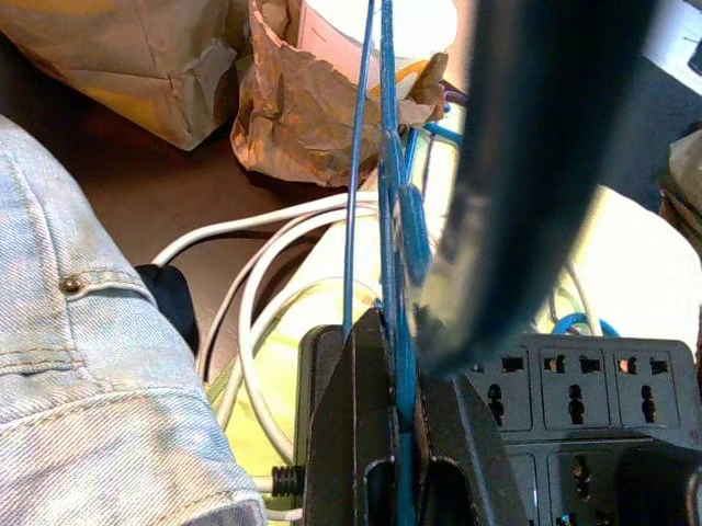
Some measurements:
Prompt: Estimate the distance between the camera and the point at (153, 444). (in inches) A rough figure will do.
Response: around 5 inches

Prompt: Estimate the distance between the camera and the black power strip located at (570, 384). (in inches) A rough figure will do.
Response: around 7 inches

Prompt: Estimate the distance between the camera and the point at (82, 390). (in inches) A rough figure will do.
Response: around 5 inches

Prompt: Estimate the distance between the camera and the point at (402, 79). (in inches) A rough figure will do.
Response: around 10 inches

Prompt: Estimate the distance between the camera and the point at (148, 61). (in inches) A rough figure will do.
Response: around 9 inches

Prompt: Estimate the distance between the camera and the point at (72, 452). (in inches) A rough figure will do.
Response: around 4 inches

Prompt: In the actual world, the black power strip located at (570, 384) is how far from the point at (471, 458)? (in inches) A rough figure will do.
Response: around 5 inches

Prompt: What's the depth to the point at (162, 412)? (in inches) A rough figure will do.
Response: around 5 inches

